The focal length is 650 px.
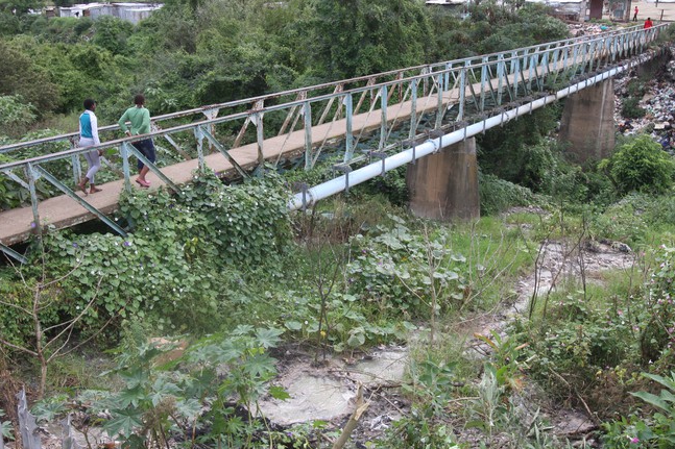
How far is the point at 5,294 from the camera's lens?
566cm

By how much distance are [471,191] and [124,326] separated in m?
10.6

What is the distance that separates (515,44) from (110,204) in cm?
1911

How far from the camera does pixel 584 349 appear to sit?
5.61 meters

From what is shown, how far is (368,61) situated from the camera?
17.8m

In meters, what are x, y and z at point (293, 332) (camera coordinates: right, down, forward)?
(-0.43, 1.07, 6.49)

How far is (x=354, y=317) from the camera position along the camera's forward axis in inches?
255

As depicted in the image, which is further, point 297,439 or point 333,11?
point 333,11

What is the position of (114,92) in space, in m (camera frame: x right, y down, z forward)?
(-8.68, -5.15, 25.11)

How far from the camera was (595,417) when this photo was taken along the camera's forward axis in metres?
4.99

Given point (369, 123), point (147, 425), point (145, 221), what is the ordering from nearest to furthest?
point (147, 425) → point (145, 221) → point (369, 123)

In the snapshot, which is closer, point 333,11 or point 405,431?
point 405,431

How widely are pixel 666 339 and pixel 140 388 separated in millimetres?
4294

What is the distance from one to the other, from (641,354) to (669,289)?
3.03 feet

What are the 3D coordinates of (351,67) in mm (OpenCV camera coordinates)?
(382, -4449, 18375)

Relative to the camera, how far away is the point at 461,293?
304 inches

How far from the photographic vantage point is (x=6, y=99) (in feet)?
56.2

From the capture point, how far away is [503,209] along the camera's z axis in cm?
1628

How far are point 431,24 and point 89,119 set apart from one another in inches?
692

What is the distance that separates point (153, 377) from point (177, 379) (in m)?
0.94

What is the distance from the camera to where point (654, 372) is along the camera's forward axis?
5048mm

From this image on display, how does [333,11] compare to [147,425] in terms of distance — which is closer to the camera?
[147,425]

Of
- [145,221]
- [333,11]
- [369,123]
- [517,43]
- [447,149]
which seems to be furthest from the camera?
[517,43]
